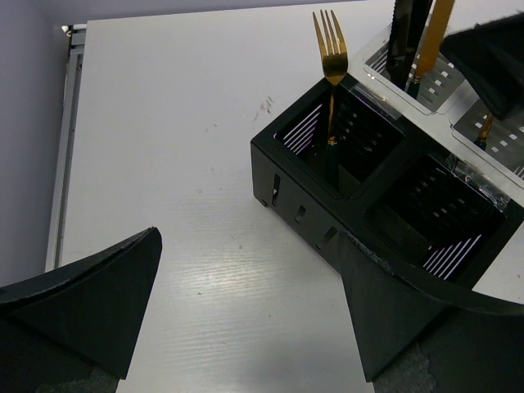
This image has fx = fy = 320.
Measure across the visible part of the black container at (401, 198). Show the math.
True span ≈ 18.7 cm
Opposite edges: (275, 120), (479, 277)
Span in pixels = √((479 − 275)² + (277 − 120)²) = 257 px
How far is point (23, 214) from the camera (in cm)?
35.9
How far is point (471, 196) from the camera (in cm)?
24.6
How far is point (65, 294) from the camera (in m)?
0.079
